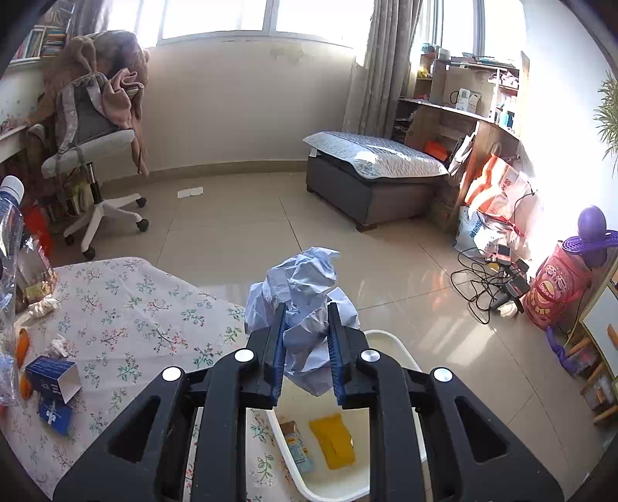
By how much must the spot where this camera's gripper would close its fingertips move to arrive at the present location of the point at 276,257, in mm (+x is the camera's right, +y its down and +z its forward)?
(-127, -17, 779)

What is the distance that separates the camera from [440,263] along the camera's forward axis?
3.171 ft

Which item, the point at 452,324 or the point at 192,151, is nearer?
the point at 452,324

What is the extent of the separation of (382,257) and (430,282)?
0.228m

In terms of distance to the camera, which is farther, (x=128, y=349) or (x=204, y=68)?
(x=204, y=68)

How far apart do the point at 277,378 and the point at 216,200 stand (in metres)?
1.330

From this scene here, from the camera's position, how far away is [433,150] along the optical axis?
4.596 feet

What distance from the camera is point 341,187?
1140 millimetres

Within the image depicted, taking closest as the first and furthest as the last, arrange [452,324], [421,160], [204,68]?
1. [452,324]
2. [421,160]
3. [204,68]

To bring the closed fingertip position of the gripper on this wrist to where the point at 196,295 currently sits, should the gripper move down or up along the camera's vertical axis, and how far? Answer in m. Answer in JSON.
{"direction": "down", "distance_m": 0.041}

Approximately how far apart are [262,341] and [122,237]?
1204 mm

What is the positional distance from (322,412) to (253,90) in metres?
1.752

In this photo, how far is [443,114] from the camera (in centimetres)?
133.3

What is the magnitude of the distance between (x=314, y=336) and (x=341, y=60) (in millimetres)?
1892

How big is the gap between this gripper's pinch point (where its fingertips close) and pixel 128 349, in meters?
0.325

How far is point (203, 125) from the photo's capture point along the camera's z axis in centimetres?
137.2

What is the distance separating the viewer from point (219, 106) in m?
1.324

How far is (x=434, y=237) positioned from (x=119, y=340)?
4.373ft

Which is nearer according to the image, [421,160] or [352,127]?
[421,160]

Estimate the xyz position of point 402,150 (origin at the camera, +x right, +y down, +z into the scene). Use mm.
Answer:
(478, -524, 1075)

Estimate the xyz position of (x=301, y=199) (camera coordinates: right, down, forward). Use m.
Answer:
(-0.046, -0.306, 1.349)

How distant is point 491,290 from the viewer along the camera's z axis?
2.738 ft

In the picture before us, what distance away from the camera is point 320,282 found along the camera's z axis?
11.0 centimetres

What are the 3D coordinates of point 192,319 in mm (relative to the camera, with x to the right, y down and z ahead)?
(-182, 106, 332)

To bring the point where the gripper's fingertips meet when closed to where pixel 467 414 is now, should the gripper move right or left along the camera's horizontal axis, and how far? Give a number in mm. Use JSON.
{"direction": "right", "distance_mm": 46}

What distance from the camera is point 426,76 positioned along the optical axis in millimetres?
1352

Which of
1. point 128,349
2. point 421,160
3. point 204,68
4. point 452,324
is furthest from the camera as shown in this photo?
point 204,68
